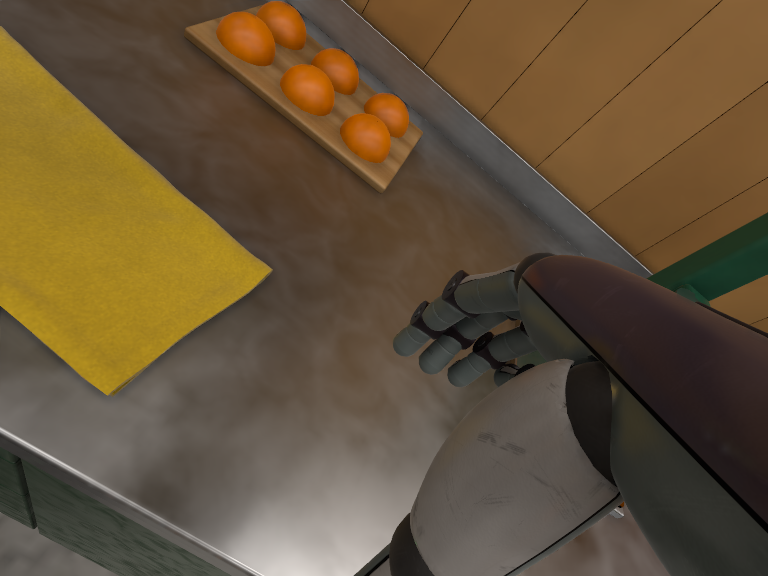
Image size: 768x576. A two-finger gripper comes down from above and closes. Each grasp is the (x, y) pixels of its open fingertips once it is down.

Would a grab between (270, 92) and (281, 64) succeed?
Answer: No

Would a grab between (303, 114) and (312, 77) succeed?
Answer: Yes

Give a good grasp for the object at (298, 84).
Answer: [[275, 75], [337, 109]]

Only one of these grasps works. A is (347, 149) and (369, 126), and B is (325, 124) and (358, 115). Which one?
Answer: A

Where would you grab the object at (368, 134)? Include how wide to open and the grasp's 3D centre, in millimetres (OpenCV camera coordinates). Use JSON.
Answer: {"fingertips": [[346, 114], [376, 165]], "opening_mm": 89, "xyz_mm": [-30, -195, 557]}

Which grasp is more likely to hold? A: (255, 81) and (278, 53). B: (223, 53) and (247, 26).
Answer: B

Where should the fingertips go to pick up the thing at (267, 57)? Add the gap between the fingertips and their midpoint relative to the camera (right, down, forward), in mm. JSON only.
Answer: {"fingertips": [[210, 22], [281, 58]], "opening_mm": 89, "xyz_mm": [-172, -311, 532]}

